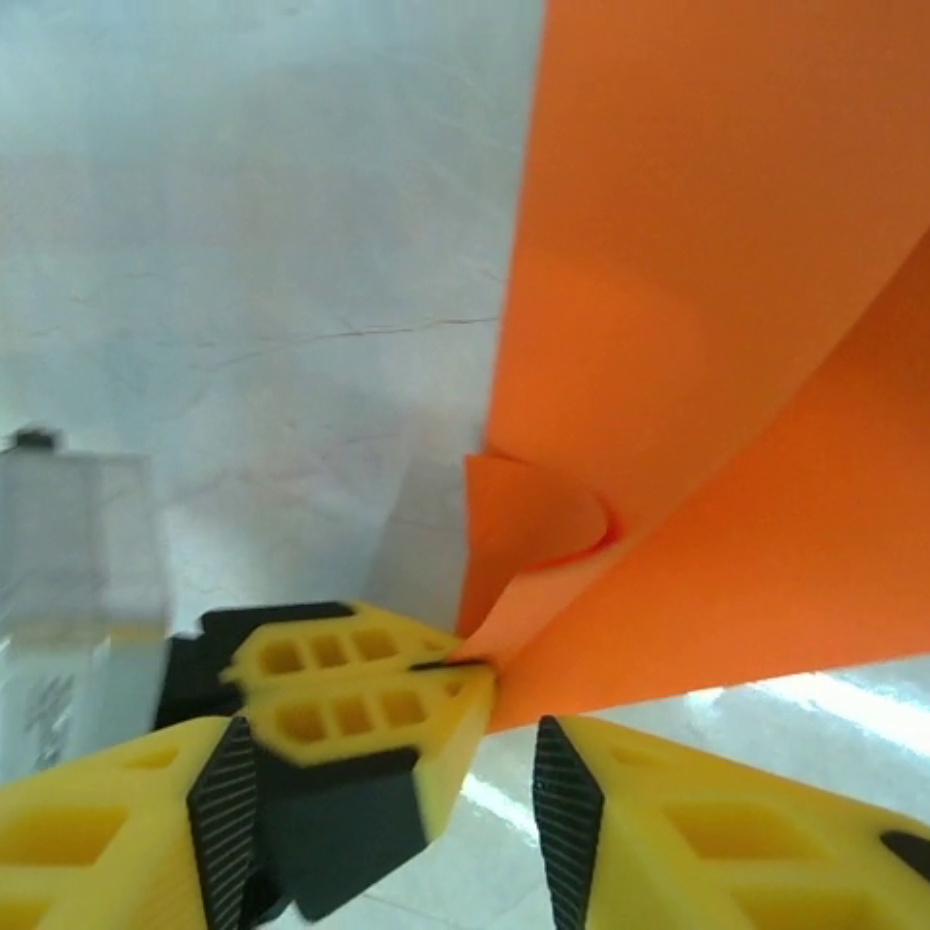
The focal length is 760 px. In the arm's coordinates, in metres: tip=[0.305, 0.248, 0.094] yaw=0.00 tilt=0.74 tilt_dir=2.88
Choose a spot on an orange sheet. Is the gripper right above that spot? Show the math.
Orange sheet: at (744, 159)
Where the gripper would land: (668, 549)
Gap right in the picture ~ 0.008 m
Gap up in the picture ~ 0.073 m
Picture right, in the arm's axes = (cos(yaw), sin(yaw)) = (cos(0.00), sin(0.00)) = (1.000, 0.000)
Picture up, in the arm's axes = (-sin(yaw), cos(yaw)) = (0.000, 1.000)
Move = gap right * picture right + gap up * picture up = 0.008 * (1.000, 0.000) + 0.073 * (0.000, 1.000) = (0.008, 0.073) m
Goal = tip + move = (0.305, 0.248) + (0.008, 0.073) = (0.313, 0.321) m
Distance to move = sqrt(0.008**2 + 0.073**2) = 0.073 m
Lined up (within 0.02 m)? 0.073 >= 0.02, so no
